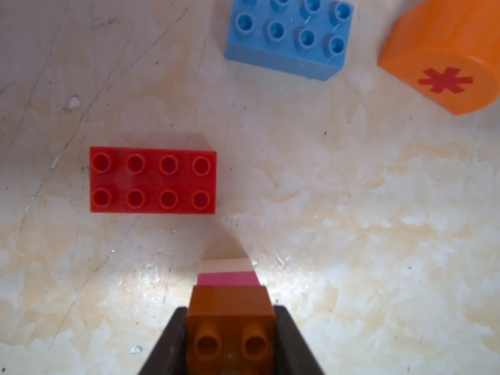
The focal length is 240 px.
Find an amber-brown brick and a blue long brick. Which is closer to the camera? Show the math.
Amber-brown brick: at (231, 341), depth ≈ 7.9 cm
Blue long brick: at (287, 28), depth ≈ 12.3 cm
Depths: 7.9 < 12.3
Answer: amber-brown brick
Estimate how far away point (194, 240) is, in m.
0.144
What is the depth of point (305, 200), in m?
0.149
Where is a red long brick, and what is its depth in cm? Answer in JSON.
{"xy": [152, 180], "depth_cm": 11.9}
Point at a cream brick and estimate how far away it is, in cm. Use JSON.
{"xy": [225, 266], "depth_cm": 13.4}
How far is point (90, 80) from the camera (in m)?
0.132
